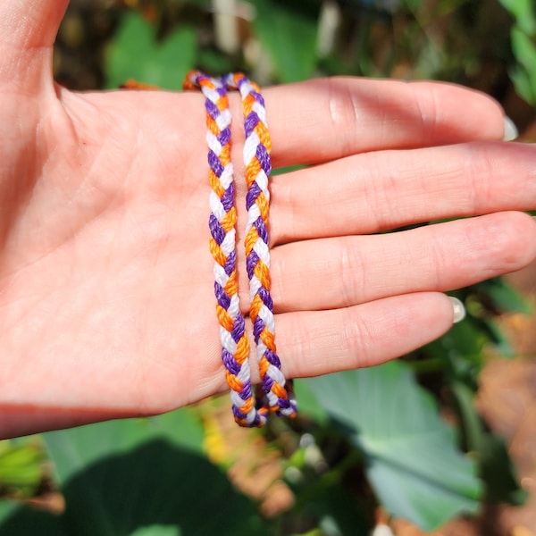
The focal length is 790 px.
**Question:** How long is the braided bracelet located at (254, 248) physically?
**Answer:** It comes to about 9.2 cm.

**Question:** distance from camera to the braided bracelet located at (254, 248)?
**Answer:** Roughly 20.7 cm.

